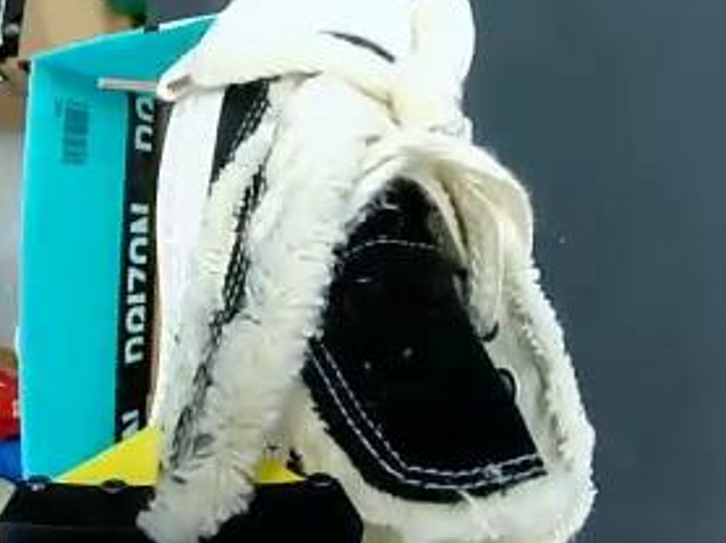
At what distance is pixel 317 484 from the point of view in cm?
8.5

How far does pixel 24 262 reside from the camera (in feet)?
0.875

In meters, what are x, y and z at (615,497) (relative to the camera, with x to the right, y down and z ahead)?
(0.199, 0.163, 0.357)

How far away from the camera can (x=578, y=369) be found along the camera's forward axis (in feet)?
1.178

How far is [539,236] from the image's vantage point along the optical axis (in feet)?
1.182

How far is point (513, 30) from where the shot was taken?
35.3cm

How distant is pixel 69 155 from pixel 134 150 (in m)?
0.062

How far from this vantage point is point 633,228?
0.348 metres

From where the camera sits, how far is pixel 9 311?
52.37 inches

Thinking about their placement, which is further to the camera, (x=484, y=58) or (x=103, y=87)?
(x=484, y=58)

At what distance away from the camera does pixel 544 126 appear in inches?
13.96

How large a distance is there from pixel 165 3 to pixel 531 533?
0.446m

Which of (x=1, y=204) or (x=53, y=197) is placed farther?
(x=1, y=204)

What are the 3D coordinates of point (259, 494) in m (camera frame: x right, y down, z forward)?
(-0.014, 0.036, 0.082)

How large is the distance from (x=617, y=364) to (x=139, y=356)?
0.342 m

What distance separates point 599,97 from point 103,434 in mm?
412

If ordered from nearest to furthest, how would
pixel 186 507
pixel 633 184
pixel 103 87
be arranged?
pixel 186 507
pixel 103 87
pixel 633 184
